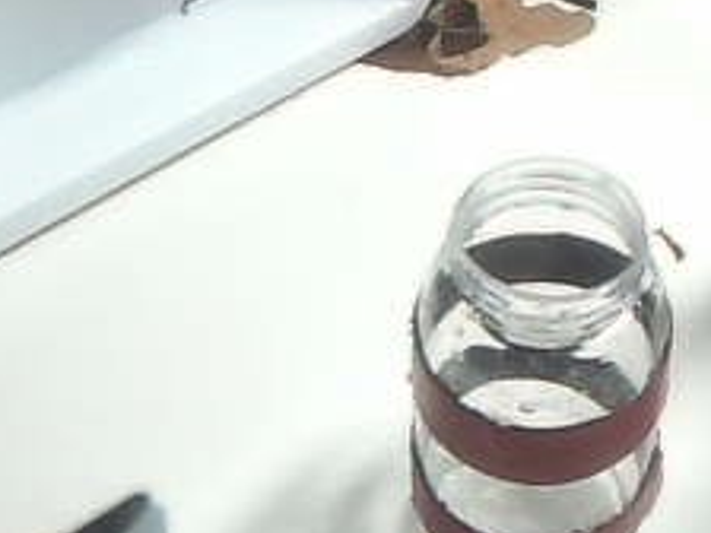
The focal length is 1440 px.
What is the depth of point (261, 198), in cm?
50.1
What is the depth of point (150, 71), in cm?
51.6
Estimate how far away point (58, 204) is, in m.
0.480
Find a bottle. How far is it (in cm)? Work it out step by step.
Location: (544, 322)
Edge pixels: (417, 393), (664, 393)
Apparent size = 664 − 417 = 247 px
Real size ≈ 5.9 cm
Depth = focal length × real size ÷ apparent size = 1440 × 5.9 ÷ 247 = 34.4 cm
